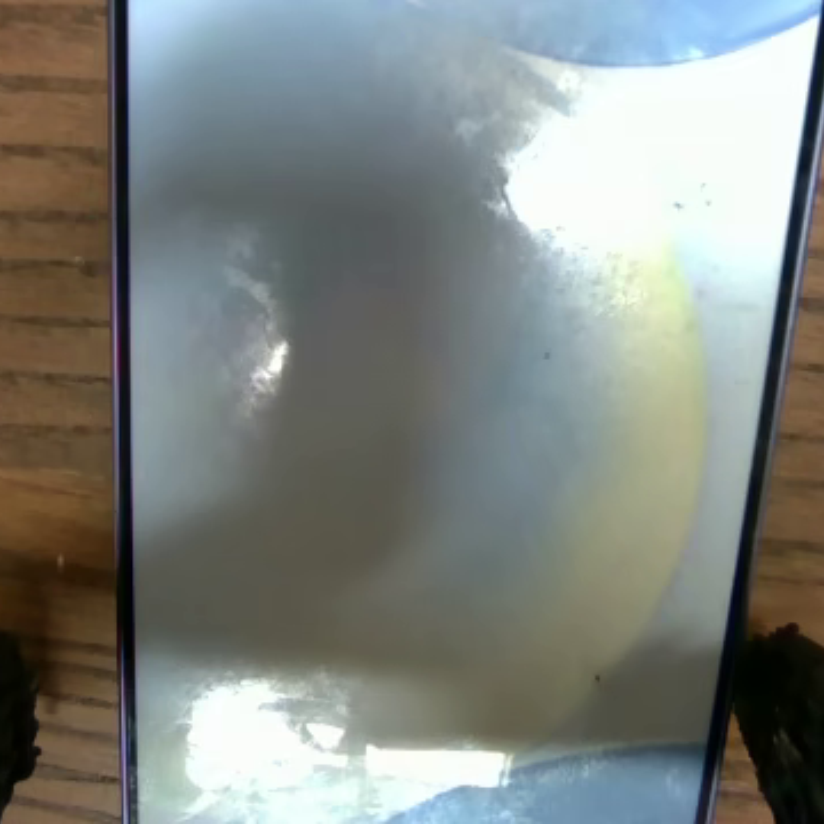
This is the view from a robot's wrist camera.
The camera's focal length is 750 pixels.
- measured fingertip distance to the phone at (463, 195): 6.1 centimetres
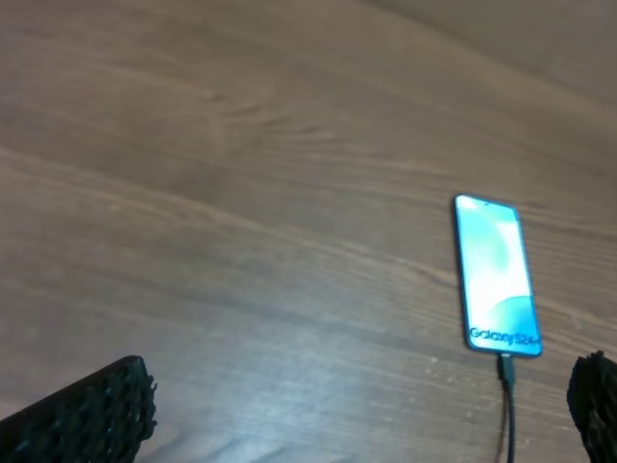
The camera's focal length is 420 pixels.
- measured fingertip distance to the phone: 31.7 centimetres
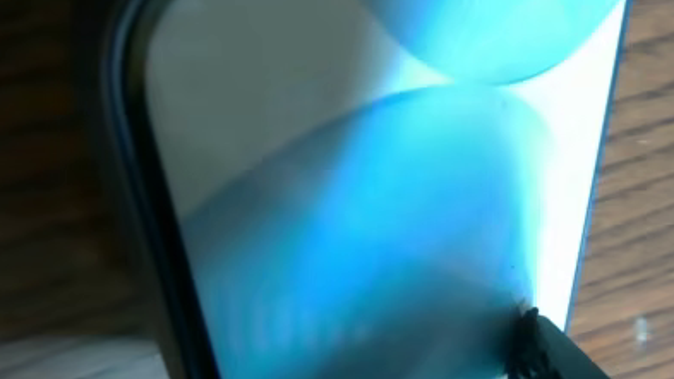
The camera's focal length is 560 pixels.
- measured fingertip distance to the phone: 5.5 centimetres
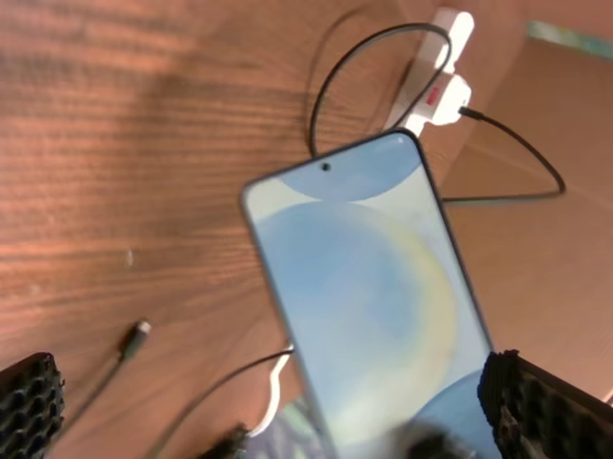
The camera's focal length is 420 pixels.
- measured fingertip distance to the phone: 8.0 centimetres
